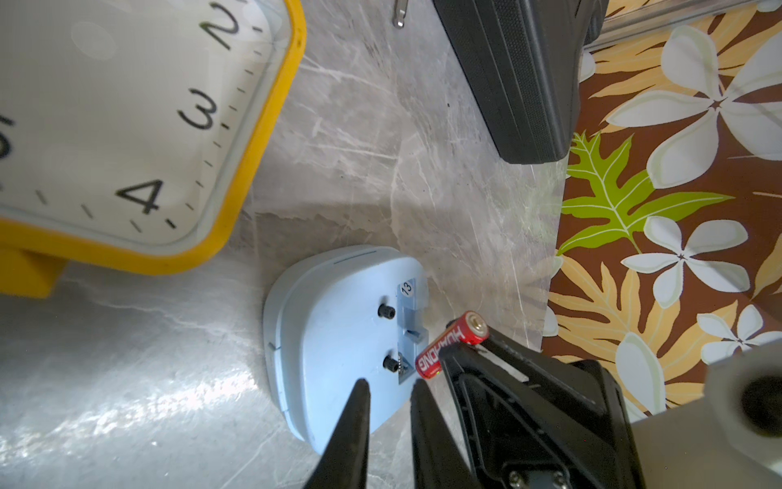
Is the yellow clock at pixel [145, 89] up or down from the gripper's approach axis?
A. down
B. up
B
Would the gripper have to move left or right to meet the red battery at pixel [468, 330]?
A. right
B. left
A
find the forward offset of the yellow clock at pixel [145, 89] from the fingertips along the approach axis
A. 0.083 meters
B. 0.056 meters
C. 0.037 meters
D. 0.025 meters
D
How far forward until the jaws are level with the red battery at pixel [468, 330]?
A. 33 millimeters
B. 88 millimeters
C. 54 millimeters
A
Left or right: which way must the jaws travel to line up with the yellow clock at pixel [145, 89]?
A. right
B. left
B
